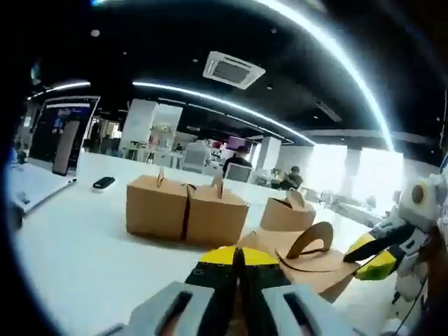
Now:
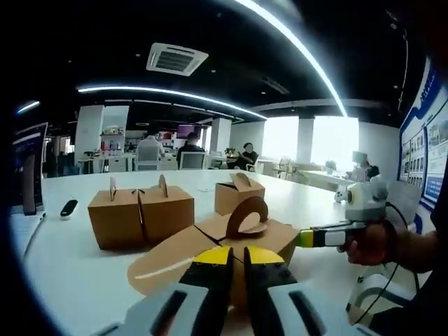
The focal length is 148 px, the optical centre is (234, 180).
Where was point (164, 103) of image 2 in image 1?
[217, 113]
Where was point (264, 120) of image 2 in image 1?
[313, 145]
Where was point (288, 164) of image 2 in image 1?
[330, 195]
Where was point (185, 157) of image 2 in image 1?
[231, 169]
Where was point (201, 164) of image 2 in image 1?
[246, 178]
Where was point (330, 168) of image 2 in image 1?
[369, 205]
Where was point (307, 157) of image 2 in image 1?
[350, 190]
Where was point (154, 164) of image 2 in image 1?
[199, 169]
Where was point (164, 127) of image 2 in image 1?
[214, 135]
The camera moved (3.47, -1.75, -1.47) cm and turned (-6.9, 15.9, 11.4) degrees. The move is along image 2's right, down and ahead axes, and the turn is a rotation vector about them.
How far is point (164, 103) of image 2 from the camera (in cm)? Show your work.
Same point in image 1: (217, 113)
Lens distortion: too large to triangulate
Estimated depth ≈ 396.4 cm
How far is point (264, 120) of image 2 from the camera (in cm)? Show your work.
Same point in image 1: (313, 145)
Lens distortion: too large to triangulate
Estimated depth ≈ 505.9 cm
